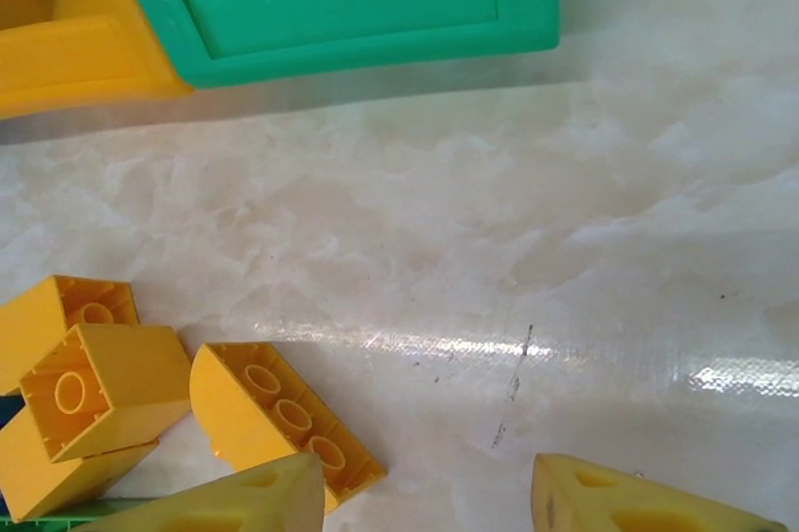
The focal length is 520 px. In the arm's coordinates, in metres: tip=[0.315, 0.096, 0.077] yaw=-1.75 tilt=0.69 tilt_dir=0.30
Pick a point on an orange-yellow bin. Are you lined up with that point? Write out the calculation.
Orange-yellow bin: at (77, 41)
Where the gripper would land, going straight down: (507, 430)
Offset right in the image ~ -0.129 m
Offset up in the image ~ 0.127 m
Image right, in the arm's axes = (cos(yaw), sin(yaw)) = (cos(-1.75), sin(-1.75)) = (-0.178, -0.984)
Image up, in the arm's axes = (-sin(yaw), cos(yaw)) = (0.984, -0.178)
Move = offset right * image right + offset up * image up = -0.129 * (-0.178, -0.984) + 0.127 * (0.984, -0.178) = (0.148, 0.104) m
Goal = tip + move = (0.315, 0.096) + (0.148, 0.104) = (0.463, 0.200) m
Distance to move = sqrt(0.148**2 + 0.104**2) = 0.181 m
Lined up (within 0.02 m)? 0.181 >= 0.02, so no
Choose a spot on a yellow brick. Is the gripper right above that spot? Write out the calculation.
Yellow brick: at (258, 413)
Where the gripper would land, going straight down: (507, 430)
Offset right in the image ~ -0.066 m
Offset up in the image ~ 0.006 m
Image right, in the arm's axes = (cos(yaw), sin(yaw)) = (cos(-1.75), sin(-1.75)) = (-0.178, -0.984)
Image up, in the arm's axes = (-sin(yaw), cos(yaw)) = (0.984, -0.178)
Move = offset right * image right + offset up * image up = -0.066 * (-0.178, -0.984) + 0.006 * (0.984, -0.178) = (0.018, 0.064) m
Goal = tip + move = (0.315, 0.096) + (0.018, 0.064) = (0.333, 0.160) m
Distance to move = sqrt(0.018**2 + 0.064**2) = 0.066 m
Lined up (within 0.02 m)? 0.066 >= 0.02, so no
